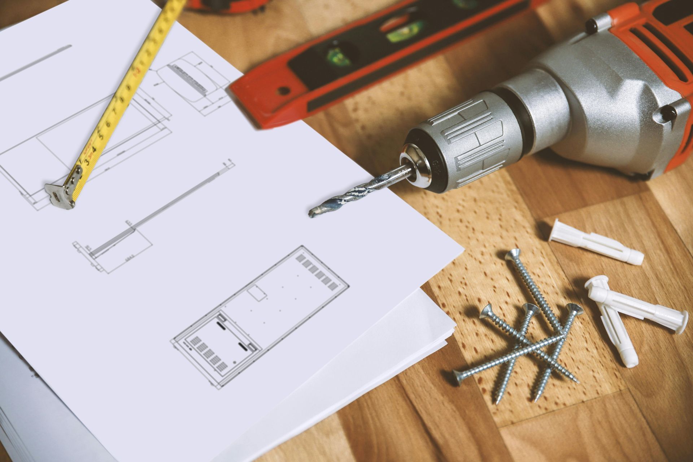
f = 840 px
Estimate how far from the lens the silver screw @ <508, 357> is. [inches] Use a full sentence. Measured from the camera, the silver screw @ <508, 357> is 14.3 inches away.
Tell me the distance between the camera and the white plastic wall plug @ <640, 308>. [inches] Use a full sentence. The white plastic wall plug @ <640, 308> sits 14.8 inches from the camera.
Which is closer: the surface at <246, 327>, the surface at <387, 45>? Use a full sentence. Of the surface at <246, 327> and the surface at <387, 45>, the camera is closer to the surface at <246, 327>.
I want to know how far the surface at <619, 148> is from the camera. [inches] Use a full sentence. By my estimate, the surface at <619, 148> is 15.7 inches from the camera.
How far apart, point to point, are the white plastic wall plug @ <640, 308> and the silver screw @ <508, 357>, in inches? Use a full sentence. The distance from the white plastic wall plug @ <640, 308> to the silver screw @ <508, 357> is 2.6 inches.
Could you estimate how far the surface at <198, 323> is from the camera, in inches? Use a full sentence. The camera is separated from the surface at <198, 323> by 13.7 inches.
